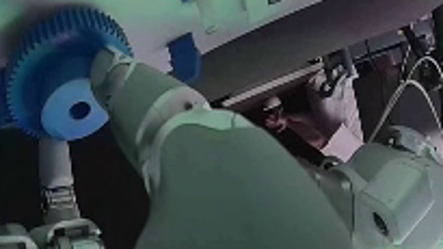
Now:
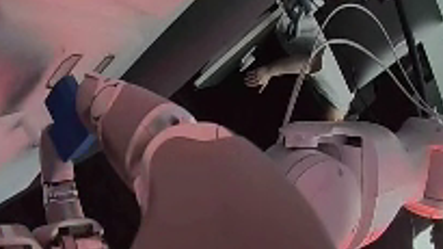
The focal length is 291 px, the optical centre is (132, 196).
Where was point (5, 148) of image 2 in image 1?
[156, 23]
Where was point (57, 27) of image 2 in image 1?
out of view
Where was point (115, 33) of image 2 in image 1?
out of view
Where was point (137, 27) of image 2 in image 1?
out of view
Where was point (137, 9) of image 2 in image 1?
out of view
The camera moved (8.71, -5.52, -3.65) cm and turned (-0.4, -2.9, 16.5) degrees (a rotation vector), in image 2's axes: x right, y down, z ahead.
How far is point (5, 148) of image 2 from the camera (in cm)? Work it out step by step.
Match in image 1: (156, 23)
Lens distortion: too large to triangulate
Estimated depth: about 19.1 cm
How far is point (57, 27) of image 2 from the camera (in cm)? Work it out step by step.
Match in image 1: out of view, so can't triangulate
Estimated depth: about 10.8 cm
